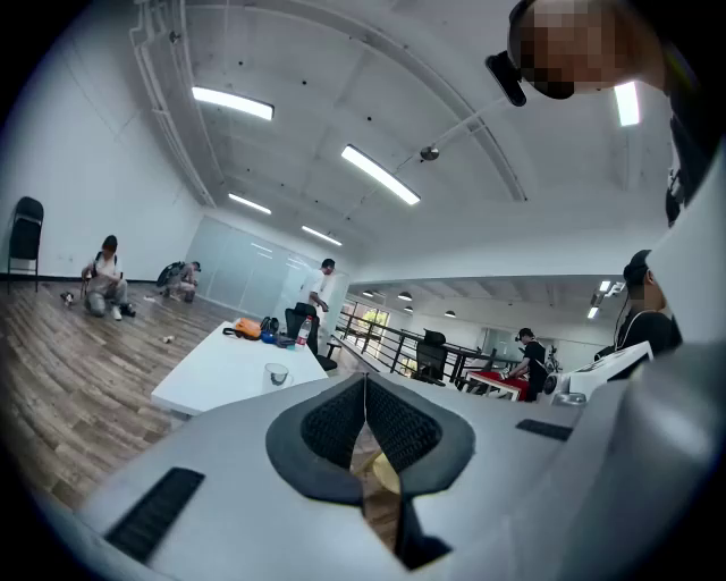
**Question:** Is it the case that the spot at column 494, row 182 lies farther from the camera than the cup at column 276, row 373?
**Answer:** Yes

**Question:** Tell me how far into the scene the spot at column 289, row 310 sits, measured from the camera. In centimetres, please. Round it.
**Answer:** Roughly 214 cm

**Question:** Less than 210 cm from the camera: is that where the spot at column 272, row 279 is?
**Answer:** No

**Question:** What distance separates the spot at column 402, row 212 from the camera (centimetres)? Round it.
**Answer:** Roughly 402 cm

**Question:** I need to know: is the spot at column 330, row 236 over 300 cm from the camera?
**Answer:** Yes

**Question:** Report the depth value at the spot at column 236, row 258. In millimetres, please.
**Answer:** Roughly 4499 mm

